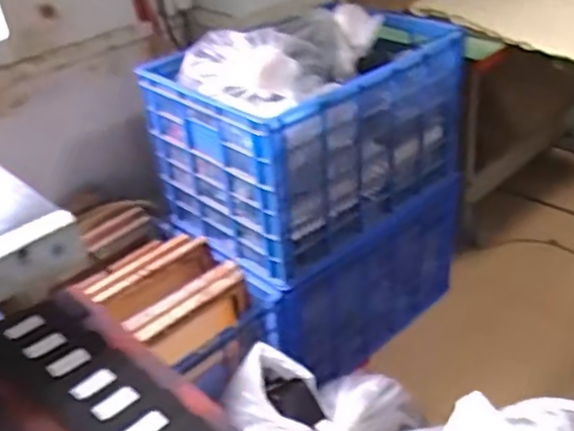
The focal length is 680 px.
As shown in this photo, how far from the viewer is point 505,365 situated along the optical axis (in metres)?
2.015

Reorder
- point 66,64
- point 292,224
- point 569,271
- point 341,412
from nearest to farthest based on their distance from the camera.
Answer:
point 341,412
point 292,224
point 66,64
point 569,271

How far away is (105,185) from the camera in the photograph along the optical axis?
6.369 feet

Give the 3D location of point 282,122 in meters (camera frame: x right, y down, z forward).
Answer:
(-0.009, -0.175, 1.284)

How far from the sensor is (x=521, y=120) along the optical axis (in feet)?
6.617

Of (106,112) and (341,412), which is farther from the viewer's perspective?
(106,112)

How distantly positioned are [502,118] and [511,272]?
47.5 centimetres

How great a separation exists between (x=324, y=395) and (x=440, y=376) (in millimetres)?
783

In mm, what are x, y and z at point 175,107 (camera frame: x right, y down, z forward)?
(-238, -230, 1464)

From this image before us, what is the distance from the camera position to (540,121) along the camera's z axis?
206.3 cm

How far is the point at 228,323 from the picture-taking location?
1.405 meters

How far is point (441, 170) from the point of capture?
5.712 ft

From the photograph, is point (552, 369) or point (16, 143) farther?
point (552, 369)

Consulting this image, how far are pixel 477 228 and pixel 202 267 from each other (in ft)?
3.261

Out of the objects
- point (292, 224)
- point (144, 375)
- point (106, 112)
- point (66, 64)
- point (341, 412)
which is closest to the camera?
point (144, 375)

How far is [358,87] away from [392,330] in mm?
773

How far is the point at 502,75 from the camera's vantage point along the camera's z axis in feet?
6.132

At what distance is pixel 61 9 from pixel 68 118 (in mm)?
265

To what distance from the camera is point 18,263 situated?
0.773 metres

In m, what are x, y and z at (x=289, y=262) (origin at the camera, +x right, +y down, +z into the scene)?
(0.007, 0.102, 1.460)

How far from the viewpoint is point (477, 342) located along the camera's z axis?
2.060m

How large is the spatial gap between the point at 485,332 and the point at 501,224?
1.117ft
